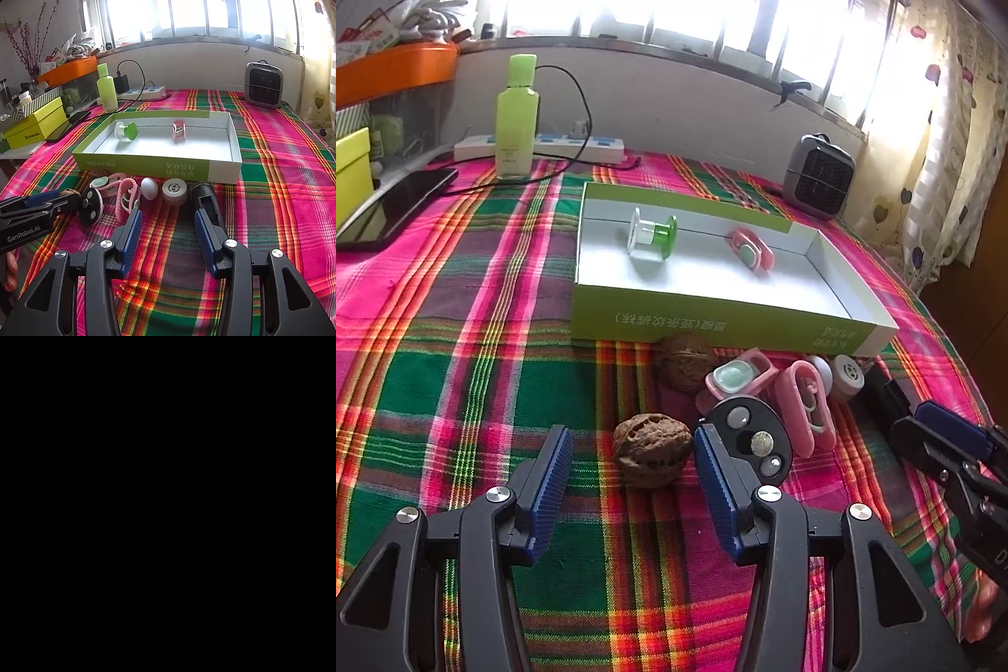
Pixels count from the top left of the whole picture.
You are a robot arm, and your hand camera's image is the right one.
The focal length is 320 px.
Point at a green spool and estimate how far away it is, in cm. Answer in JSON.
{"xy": [652, 236], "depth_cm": 21.7}
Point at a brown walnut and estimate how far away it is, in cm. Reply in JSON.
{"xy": [652, 449], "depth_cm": 10.9}
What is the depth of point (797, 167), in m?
0.40
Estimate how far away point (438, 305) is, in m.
0.17
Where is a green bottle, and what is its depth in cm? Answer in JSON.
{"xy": [515, 117], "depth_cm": 26.1}
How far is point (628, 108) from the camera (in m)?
0.49
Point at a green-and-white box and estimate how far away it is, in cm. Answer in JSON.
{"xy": [716, 326], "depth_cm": 16.7}
